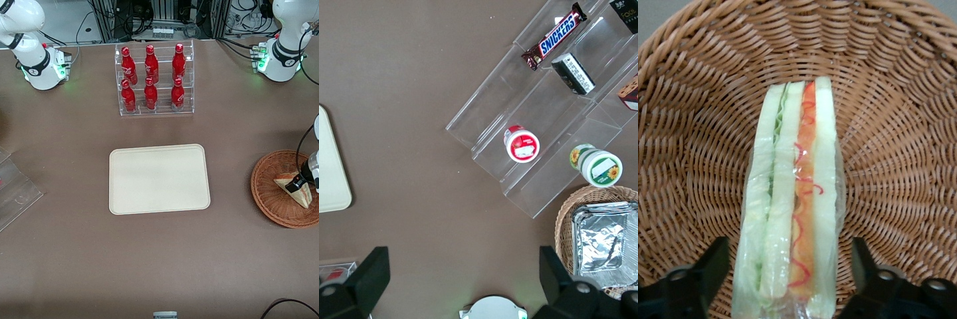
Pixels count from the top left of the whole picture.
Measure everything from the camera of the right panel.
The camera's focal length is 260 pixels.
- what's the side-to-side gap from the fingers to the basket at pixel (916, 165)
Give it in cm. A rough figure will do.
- For the basket at pixel (916, 165): 10 centimetres to the right.
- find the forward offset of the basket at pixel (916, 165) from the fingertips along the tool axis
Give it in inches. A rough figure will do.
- Roughly 2 inches ahead of the tips.
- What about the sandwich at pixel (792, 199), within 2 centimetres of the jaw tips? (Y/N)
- N
